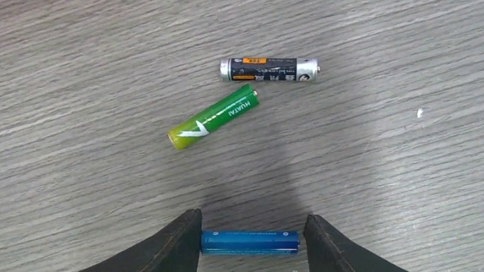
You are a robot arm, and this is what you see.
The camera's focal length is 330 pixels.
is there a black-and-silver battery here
Yes
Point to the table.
column 426, row 174
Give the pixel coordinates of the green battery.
column 213, row 120
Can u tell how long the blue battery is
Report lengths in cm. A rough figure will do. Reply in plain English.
In the real world, the longest dimension of the blue battery is about 4 centimeters.
